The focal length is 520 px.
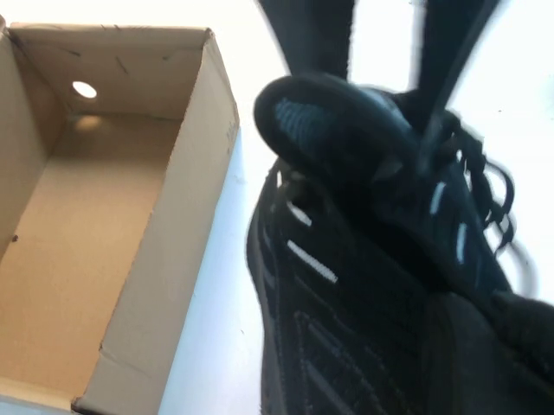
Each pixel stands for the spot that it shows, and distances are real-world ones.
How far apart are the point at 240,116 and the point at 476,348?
1.666ft

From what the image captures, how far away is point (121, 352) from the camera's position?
0.357 metres

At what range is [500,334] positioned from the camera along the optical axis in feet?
0.290

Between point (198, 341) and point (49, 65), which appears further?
point (49, 65)

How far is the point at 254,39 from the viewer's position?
2.032 feet

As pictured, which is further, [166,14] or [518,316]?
[166,14]

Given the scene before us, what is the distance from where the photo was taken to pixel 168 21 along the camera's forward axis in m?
0.659

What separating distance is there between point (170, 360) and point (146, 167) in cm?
20.9

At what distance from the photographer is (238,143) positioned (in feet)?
1.803

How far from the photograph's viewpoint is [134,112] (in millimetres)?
579

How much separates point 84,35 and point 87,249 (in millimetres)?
200

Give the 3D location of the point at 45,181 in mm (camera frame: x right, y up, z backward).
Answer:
(-244, 40, -565)

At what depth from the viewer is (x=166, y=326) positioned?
16.86 inches

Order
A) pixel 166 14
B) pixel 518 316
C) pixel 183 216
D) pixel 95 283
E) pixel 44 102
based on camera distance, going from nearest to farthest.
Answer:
pixel 518 316, pixel 183 216, pixel 95 283, pixel 44 102, pixel 166 14

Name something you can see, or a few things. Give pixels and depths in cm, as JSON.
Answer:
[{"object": "empty shoe box", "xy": [172, 216], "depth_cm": 41.6}]

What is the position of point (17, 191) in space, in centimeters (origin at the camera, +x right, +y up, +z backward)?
(-26.1, 2.9, -54.0)

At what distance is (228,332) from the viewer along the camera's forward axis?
452 millimetres

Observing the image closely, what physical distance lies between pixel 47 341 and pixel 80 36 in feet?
0.916
